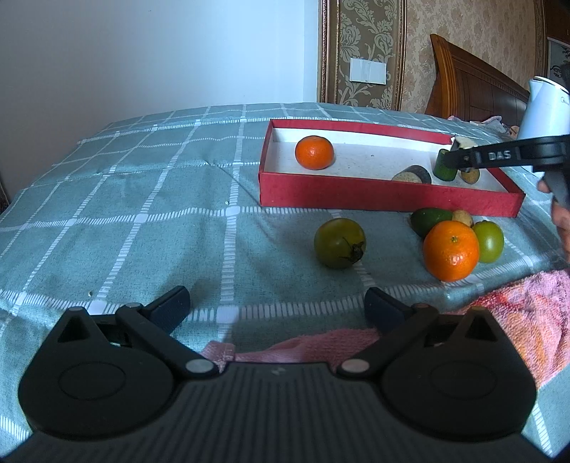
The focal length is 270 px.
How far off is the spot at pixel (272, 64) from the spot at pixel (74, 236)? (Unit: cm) 84.8 cm
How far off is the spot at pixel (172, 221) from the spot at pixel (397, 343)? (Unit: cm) 20.4 cm
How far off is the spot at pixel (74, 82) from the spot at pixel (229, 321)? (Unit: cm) 94.6 cm
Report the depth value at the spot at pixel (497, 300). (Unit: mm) 124 mm
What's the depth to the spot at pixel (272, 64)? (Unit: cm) 80.5 cm
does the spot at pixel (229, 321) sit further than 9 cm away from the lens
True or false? True
